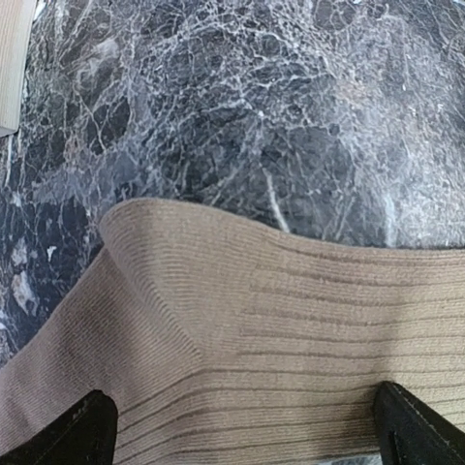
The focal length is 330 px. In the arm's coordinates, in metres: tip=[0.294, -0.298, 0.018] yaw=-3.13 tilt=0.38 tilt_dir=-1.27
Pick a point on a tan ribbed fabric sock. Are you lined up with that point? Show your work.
Tan ribbed fabric sock: pixel (241, 341)
Spot straight below the gripper: (247, 408)
Error right in the picture ≈ -0.002 m
Error up in the picture ≈ 0.022 m
Picture right, in the arm's axes = (cos(yaw), sin(yaw)) = (cos(-3.13), sin(-3.13)) = (-1.000, -0.012)
Picture up, in the arm's axes = (-sin(yaw), cos(yaw)) = (0.012, -1.000)
Move = error right * picture right + error up * picture up = -0.002 * (-1.000, -0.012) + 0.022 * (0.012, -1.000) = (0.002, -0.022) m
New position = tip + move = (0.294, -0.298) + (0.002, -0.022) = (0.296, -0.320) m
Distance to move = sqrt(0.002^2 + (-0.022)^2) = 0.022 m
Lined up (within 0.02 m)? 0.022 >= 0.02, so no
